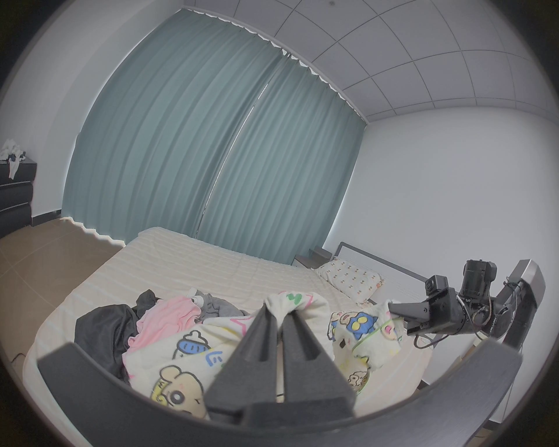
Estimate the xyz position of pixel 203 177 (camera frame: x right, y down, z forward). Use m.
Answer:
(-0.719, -0.440, 1.319)

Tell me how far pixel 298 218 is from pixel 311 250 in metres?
0.533

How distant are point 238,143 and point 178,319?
1.516 m

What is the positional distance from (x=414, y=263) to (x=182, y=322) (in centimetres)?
167.0

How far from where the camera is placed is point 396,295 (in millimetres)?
1080

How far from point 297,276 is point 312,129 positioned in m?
1.721

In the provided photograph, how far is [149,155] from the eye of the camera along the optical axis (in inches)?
41.83

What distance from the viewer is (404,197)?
132.5 cm

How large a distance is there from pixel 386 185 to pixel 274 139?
1428mm

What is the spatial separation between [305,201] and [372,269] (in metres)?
1.112

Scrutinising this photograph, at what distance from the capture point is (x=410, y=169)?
1.312 meters

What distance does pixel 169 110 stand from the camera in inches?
40.25

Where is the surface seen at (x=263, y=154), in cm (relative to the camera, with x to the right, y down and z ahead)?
(-16.3, -72.9, 152.1)

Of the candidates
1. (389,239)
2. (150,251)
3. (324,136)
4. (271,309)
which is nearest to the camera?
(271,309)

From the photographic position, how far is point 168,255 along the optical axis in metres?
0.746

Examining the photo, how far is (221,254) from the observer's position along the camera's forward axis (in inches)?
44.22

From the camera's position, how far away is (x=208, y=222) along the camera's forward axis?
4.730 feet

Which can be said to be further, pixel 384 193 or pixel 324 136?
pixel 324 136

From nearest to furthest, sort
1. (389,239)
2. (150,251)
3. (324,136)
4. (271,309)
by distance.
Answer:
(271,309) < (150,251) < (389,239) < (324,136)

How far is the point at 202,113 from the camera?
1164 millimetres

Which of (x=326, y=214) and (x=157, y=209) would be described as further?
(x=326, y=214)

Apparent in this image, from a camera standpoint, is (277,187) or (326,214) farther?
(326,214)

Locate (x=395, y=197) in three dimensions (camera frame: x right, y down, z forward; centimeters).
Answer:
(130.9, -28.7, 142.0)
